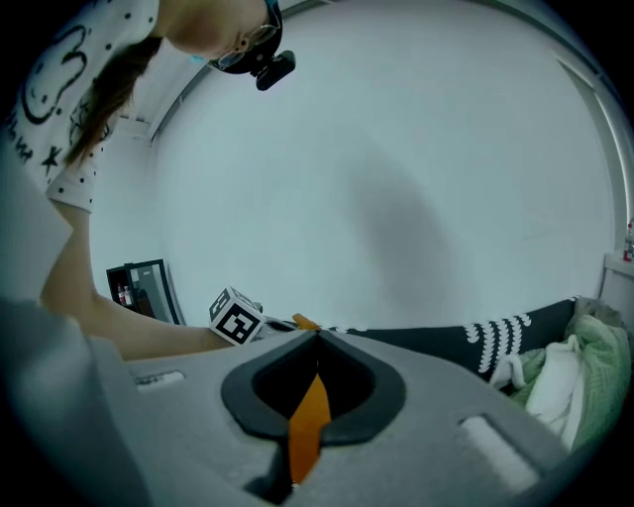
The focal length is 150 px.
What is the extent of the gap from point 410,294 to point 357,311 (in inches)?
7.53

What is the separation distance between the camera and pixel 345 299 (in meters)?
0.518

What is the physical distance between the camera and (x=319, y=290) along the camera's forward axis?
549 millimetres

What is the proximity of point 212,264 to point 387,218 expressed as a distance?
3.049 feet

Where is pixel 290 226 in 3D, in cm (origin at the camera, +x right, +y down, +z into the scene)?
(-10.6, -11.1, 55.7)

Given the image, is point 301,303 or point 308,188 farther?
point 301,303

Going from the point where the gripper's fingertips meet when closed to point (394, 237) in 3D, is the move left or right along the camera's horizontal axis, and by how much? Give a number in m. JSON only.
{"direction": "right", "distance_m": 0.243}

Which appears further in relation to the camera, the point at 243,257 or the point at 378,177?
the point at 243,257

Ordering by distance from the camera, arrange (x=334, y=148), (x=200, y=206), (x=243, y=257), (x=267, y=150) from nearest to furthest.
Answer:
(x=334, y=148), (x=267, y=150), (x=243, y=257), (x=200, y=206)

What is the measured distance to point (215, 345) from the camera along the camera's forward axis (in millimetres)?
180

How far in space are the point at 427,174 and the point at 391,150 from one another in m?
0.136

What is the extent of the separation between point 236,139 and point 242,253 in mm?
599

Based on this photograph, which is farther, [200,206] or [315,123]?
[200,206]

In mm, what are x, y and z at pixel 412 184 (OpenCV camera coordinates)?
(287, -217, 390)

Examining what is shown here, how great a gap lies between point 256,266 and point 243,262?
0.285ft

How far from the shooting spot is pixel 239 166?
2.015ft

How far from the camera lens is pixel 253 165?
0.584m

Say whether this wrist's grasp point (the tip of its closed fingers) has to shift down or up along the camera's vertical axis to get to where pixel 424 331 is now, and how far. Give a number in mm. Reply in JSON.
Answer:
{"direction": "down", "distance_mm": 198}

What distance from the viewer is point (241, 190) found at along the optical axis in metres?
0.625

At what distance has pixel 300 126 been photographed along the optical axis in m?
0.483

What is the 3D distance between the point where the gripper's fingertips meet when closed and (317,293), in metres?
0.457

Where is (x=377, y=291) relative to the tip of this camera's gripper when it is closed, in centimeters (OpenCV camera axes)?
(20.4, 6.8, 36.7)

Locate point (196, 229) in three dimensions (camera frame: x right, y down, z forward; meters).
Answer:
(-0.793, -0.171, 0.809)

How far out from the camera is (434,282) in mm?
403

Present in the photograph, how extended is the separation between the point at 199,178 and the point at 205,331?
1.019m

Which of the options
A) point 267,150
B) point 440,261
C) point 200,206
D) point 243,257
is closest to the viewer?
point 440,261

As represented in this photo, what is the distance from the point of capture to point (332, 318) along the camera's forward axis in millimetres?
544
